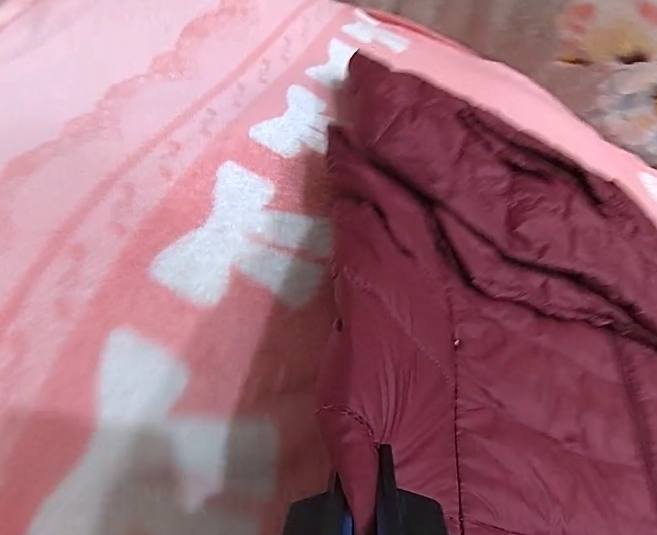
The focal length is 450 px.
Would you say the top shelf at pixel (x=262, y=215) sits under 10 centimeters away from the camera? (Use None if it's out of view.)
None
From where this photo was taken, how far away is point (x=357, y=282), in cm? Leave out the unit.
19.7
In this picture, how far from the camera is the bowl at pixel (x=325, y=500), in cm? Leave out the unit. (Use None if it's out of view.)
None
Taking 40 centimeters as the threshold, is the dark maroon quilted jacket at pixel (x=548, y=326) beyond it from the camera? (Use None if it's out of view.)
no
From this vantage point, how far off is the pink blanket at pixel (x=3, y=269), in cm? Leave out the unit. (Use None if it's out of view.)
19.1
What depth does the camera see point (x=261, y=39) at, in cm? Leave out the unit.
43.2
